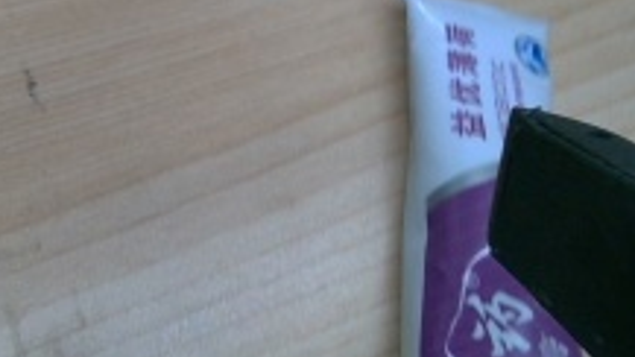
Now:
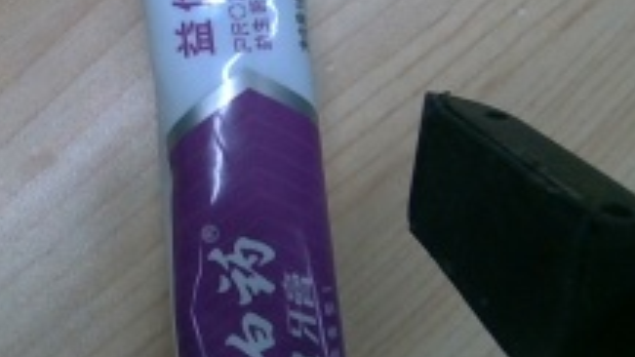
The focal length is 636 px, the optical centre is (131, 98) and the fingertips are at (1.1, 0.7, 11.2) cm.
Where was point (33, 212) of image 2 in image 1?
[264, 241]
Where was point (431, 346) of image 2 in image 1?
out of view
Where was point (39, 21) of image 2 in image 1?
[303, 93]
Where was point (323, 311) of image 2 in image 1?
out of view
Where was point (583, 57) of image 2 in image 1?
out of view
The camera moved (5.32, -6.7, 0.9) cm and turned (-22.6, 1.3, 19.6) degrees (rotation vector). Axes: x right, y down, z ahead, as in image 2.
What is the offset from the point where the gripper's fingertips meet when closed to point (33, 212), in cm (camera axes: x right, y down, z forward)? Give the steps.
Same point in image 1: (264, 241)
Lens distortion: small
Without the rotation = (264, 241) rotated by (22.6, -1.3, -19.6) degrees = (247, -59)
Shift in y = -59 - 212 = -271 px
Pixels from centre = -59 - 98 = -157 px
Depth = (focal length · move down - pixels from centre · move ahead) / shift = (636 · (-6.7) - (-157) · 0.9) / (-271) = (-4261.2 - (-141.3)) / (-271) = -4119.9 / (-271) = 15.2 cm
Right of the camera = (x - centre x) · depth / focal length = (33 - 131) · 15.2 / 636 = -2.3 cm
Down from the camera = (y - centre y) · depth / focal length = (212 - 98) · 15.2 / 636 = 2.7 cm
From the fingertips = (right, down, depth) - fingertips = (-2.3, 2.7, 15.2) - (1.1, 0.7, 11.2) = (-3.4, 2.0, 4.0) cm
Between the fingers? no
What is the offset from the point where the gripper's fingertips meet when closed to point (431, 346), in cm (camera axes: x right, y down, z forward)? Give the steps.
Same point in image 1: out of view, so can't triangulate
Estimated depth ≈ 13.6 cm
Right of the camera = (x - centre x) · depth / focal length = (431 - 131) · 13.6 / 636 = 6.4 cm
Down from the camera = (y - centre y) · depth / focal length = (346 - 98) · 13.6 / 636 = 5.3 cm
From the fingertips = (right, down, depth) - fingertips = (6.4, 5.3, 13.6) - (1.1, 0.7, 11.2) = (5.3, 4.6, 2.4) cm
Between the fingers? no
